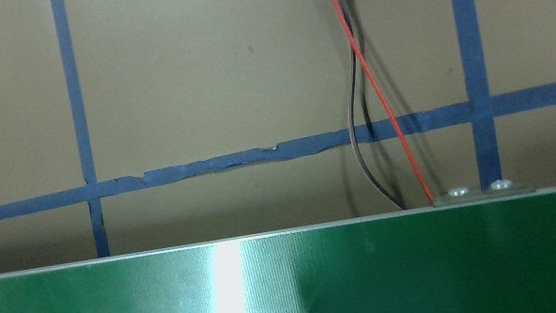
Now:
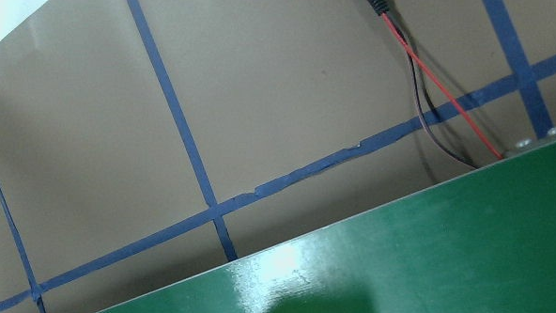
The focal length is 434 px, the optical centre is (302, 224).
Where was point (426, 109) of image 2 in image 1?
[361, 122]
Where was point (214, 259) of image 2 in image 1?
[80, 248]
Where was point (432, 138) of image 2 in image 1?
[358, 159]
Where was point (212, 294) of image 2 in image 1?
[41, 299]
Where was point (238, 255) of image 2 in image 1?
[110, 249]
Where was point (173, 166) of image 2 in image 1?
[52, 124]
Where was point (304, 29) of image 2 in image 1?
out of view
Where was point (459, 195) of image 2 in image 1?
[365, 240]
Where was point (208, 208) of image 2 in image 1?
[84, 184]
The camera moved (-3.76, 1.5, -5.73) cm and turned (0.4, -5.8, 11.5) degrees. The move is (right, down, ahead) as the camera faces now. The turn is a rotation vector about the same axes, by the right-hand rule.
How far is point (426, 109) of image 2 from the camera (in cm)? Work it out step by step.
In image 1: (361, 122)
Lens distortion: small
Without the rotation = (361, 122) rotated by (-0.4, 5.8, -11.5) degrees = (384, 109)
Disparity in x = 384 - 426 = -42 px
Pixels from centre = 384 - 302 = 82 px
Depth = (focal length × move right - pixels from centre × move ahead) / disparity = (434 × (-3.76) - 82 × (-5.73)) / (-42) = (-1631.84 - (-469.86)) / (-42) = -1161.98 / (-42) = 27.7 cm
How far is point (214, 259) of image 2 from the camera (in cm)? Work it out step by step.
In image 1: (80, 248)
Lens distortion: small
Without the rotation = (80, 248) rotated by (-0.4, 5.8, -11.5) degrees = (141, 288)
Disparity in x = 141 - 214 = -73 px
Pixels from centre = 141 - 302 = -161 px
Depth = (focal length × move right - pixels from centre × move ahead) / disparity = (434 × (-3.76) - (-161) × (-5.73)) / (-73) = (-1631.84 - 922.53) / (-73) = -2554.37 / (-73) = 35.0 cm
